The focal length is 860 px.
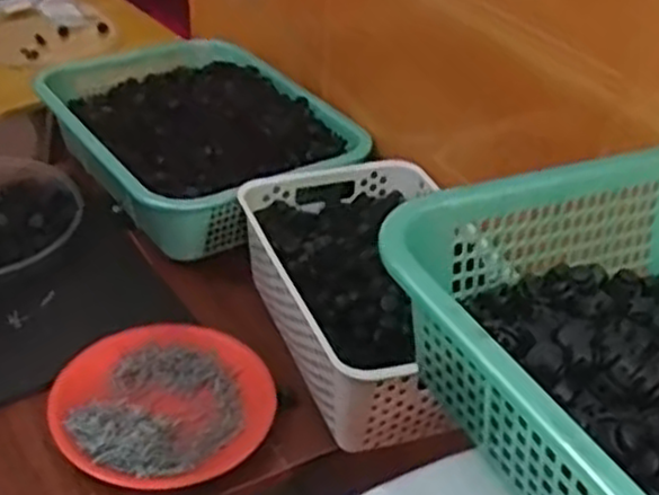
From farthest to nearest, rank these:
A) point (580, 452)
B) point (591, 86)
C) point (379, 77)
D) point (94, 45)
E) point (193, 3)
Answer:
point (193, 3), point (94, 45), point (379, 77), point (591, 86), point (580, 452)

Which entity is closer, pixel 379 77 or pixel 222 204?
pixel 222 204

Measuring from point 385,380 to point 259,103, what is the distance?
1.766ft

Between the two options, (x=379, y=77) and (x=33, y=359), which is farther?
(x=379, y=77)

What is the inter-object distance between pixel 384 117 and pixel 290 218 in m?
0.28

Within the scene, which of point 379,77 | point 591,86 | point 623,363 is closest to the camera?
point 623,363

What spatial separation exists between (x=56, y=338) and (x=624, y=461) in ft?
2.03

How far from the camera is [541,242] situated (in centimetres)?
56.0

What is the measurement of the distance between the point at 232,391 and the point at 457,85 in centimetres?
57.2

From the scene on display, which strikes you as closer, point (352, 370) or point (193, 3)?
point (352, 370)

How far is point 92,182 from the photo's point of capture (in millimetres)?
1103

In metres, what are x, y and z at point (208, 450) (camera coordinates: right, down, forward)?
(-0.104, 0.174, 0.730)

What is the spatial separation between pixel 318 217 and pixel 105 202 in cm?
27.1

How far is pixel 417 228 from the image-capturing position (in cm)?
49.6

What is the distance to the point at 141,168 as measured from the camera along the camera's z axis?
3.171 ft

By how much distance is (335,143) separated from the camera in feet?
3.43

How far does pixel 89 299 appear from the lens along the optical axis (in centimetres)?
88.8

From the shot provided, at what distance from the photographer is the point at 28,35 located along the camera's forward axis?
1.45 metres

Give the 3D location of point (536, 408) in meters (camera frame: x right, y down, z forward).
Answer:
(0.088, 0.068, 0.366)

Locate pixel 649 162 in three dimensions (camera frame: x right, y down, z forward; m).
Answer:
(0.212, -0.056, 0.583)

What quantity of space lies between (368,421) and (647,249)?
26.2 cm

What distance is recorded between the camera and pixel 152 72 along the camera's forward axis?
1240 mm

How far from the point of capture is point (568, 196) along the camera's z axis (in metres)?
0.56
